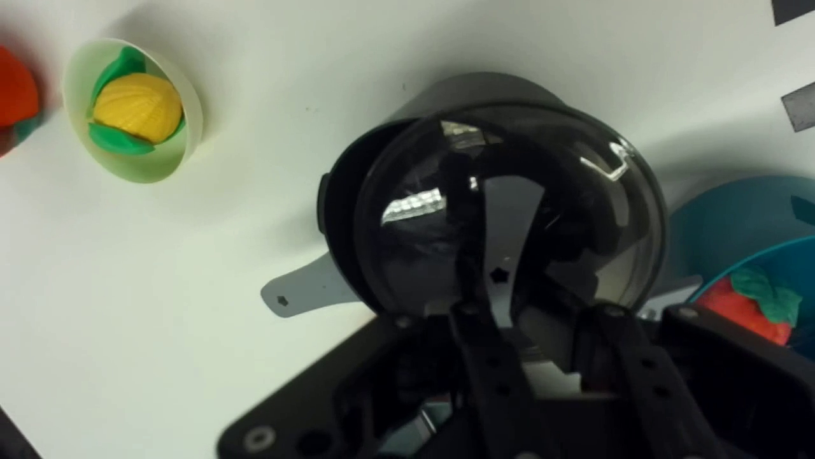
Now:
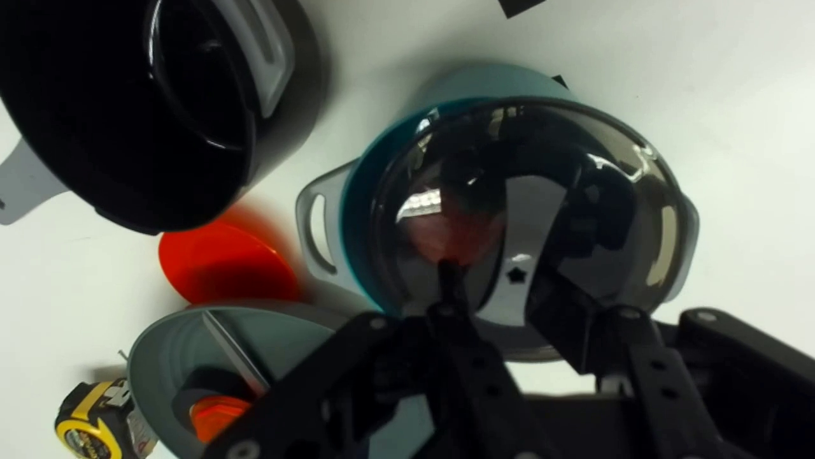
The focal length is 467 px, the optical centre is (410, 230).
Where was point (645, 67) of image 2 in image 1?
out of view
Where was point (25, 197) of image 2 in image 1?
[311, 300]
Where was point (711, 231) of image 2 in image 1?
out of view
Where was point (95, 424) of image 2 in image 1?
out of view
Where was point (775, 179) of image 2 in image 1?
out of view
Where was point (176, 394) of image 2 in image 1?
out of view
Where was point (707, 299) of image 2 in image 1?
out of view
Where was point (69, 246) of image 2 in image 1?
[262, 328]
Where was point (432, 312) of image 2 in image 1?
on the gripper
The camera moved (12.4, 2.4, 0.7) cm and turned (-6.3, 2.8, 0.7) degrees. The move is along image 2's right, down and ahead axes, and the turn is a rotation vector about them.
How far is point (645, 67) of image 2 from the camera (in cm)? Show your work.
In image 1: out of view, so can't triangulate
Depth ≈ 21.2 cm
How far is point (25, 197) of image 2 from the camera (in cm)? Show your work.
In image 1: (311, 300)
Lens distortion: small
Corrected for the turn = (311, 300) rotated by (6.3, -2.8, -0.7) degrees = (289, 250)
Parallax in x = 289 - 25 = 264 px
Pixels from centre = 289 - 410 = -121 px
Depth = (focal length * move right - pixels from centre * move ahead) / parallax = (467 * 12.4 - (-121) * 0.7) / 264 = (5790.8 - (-84.7)) / 264 = 5875.5 / 264 = 22.3 cm
